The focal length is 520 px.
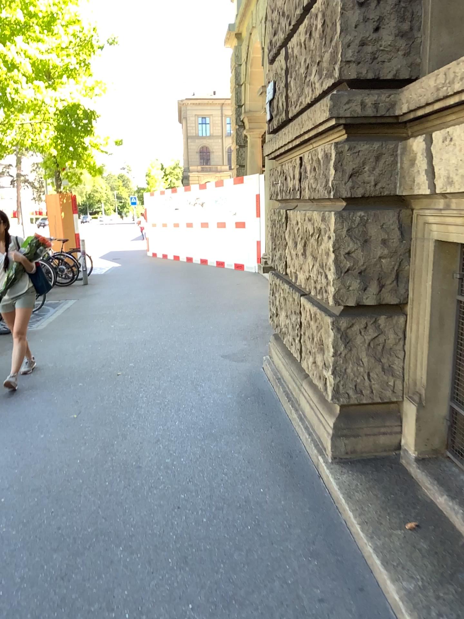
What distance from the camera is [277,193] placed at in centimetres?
367

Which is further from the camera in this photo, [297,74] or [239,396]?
[239,396]

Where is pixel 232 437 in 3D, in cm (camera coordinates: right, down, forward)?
(-1, 80, 316)

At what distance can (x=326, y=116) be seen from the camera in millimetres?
2402

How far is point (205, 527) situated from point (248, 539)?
215 mm

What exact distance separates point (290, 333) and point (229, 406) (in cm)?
68

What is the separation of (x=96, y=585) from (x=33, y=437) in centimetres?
158

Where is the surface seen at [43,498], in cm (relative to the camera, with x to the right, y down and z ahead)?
(-96, 96, 261)

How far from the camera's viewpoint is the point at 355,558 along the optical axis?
2.02m

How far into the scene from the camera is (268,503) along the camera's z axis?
245 centimetres

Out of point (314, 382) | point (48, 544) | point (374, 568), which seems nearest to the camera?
point (374, 568)

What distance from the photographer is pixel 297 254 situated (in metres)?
3.16

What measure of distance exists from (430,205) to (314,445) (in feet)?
4.73

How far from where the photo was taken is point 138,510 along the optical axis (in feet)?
8.05

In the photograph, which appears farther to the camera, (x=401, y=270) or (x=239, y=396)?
(x=239, y=396)

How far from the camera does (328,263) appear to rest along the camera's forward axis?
250cm

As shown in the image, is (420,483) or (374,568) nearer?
(374,568)

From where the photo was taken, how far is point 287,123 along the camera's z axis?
124 inches

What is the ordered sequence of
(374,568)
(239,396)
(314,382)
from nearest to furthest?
1. (374,568)
2. (314,382)
3. (239,396)

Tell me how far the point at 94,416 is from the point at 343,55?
8.97ft

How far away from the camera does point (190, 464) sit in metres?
2.86

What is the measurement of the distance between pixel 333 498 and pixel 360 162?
155 centimetres

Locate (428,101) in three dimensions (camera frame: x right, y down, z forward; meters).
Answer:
(0.76, -0.80, 2.01)
